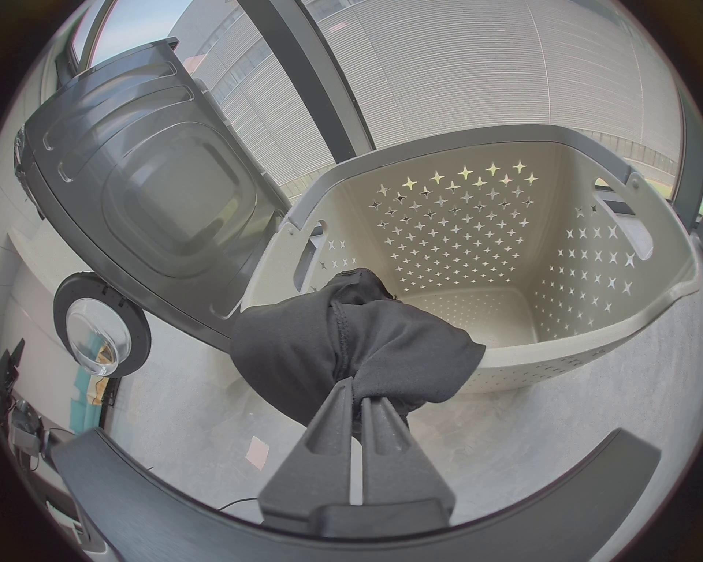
Of the spot at (255, 332) and the spot at (509, 396), the camera is closer to the spot at (255, 332).
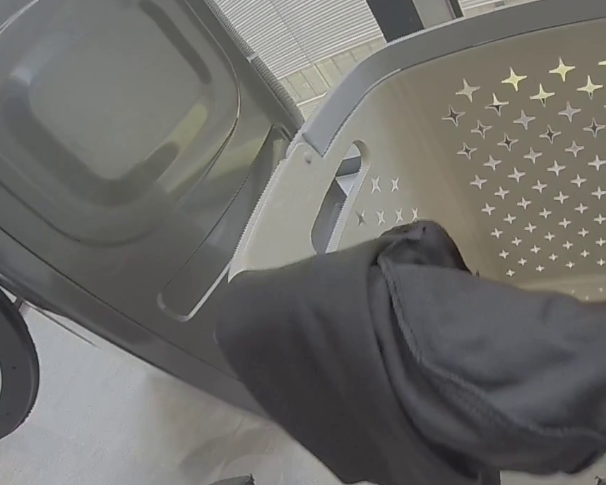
Of the spot at (117, 445) and the spot at (231, 148), the camera is closer to the spot at (231, 148).
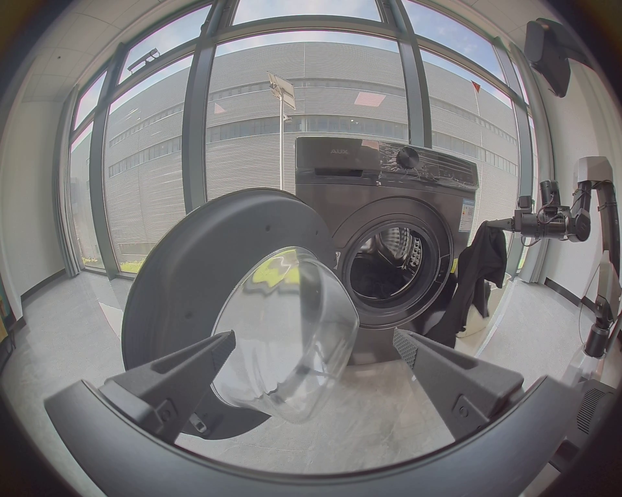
Of the spot at (167, 237) and the spot at (327, 139), the camera is closer to the spot at (167, 237).
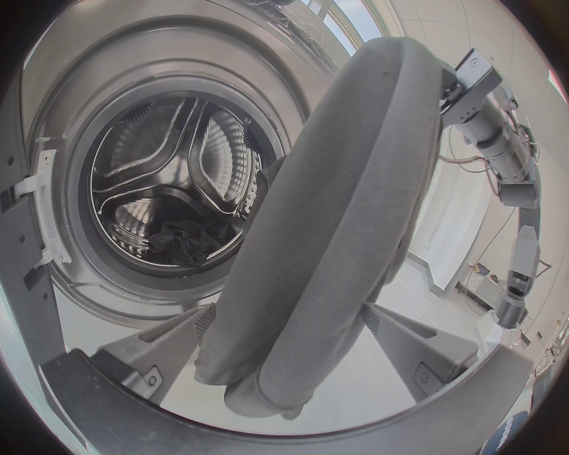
Of the spot at (189, 269) and the spot at (243, 101), the camera is closer to the spot at (243, 101).
